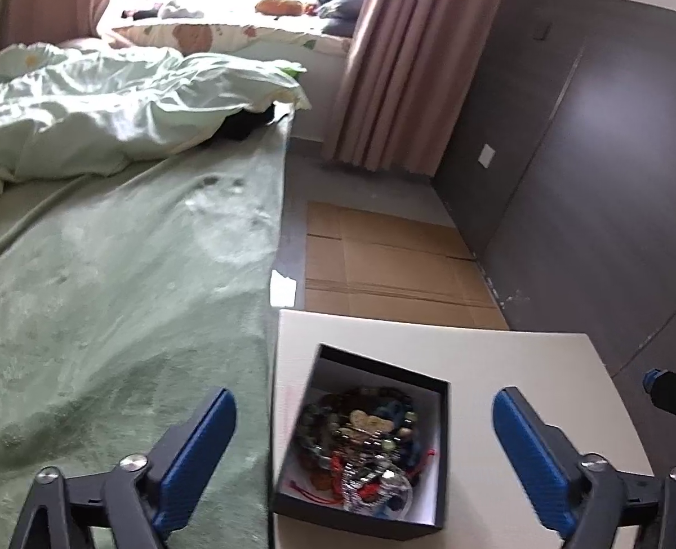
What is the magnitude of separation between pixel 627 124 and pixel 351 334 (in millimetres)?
929

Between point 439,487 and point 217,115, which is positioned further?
point 217,115

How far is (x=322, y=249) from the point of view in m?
1.175

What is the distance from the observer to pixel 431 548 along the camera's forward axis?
0.188 metres

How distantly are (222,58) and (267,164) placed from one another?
44.7 centimetres

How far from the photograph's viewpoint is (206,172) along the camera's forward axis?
1.701ft

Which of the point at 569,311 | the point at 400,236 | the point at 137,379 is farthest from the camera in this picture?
the point at 400,236

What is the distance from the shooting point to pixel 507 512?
216mm

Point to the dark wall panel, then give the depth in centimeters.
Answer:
(640,173), 58.9 centimeters

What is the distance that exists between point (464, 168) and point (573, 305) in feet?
2.949

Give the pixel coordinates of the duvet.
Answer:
[78,116]

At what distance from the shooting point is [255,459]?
22.5 centimetres

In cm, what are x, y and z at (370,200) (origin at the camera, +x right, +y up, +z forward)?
(14.5, 33.0, 152.4)

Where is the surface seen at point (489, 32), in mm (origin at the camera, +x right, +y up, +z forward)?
(688, 1168, 1239)

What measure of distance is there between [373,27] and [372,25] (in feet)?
0.041

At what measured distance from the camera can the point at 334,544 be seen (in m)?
0.183

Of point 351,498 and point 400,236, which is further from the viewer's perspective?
point 400,236

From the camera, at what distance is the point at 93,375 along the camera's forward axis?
22.7 cm

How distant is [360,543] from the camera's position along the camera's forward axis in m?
0.186
